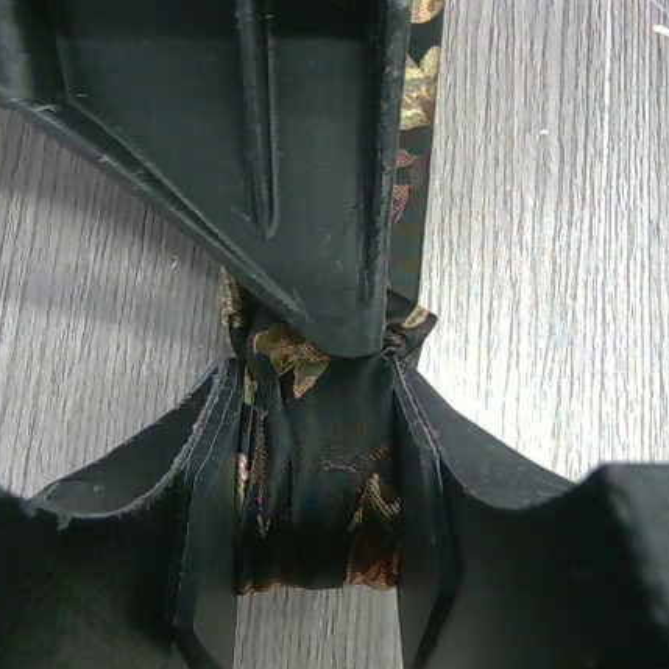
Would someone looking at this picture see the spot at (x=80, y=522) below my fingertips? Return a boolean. true
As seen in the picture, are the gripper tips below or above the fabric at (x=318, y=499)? above
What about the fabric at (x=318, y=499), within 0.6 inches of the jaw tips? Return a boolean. false
